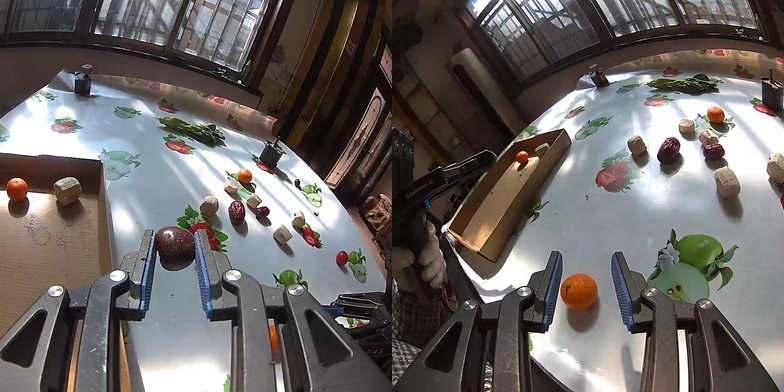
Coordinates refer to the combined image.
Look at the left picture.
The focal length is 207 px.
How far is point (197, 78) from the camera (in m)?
1.256
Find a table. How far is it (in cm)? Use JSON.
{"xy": [143, 197], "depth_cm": 31.1}
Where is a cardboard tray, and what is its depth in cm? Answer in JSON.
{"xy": [102, 210], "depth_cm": 23.5}
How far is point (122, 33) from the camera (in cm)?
110.9
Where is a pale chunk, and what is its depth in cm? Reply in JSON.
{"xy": [68, 186], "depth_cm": 23.6}
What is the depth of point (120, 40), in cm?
112.2
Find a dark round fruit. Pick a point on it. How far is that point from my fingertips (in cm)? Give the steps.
Where the fingertips would meet: pixel (175, 235), depth: about 13.1 cm
Dark round fruit: pixel (175, 245), depth: about 11.0 cm
Ahead = object depth - fingertip depth = 11.0 - 13.1 = -2.1 cm
Right of the fingertips: about 0.0 cm
Down from the fingertips: about 0.0 cm
Distance = sqrt(ahead^2 + right^2 + down^2) = sqrt((-2.1)^2 + 0.0^2 + 0.0^2) = 2.1 cm
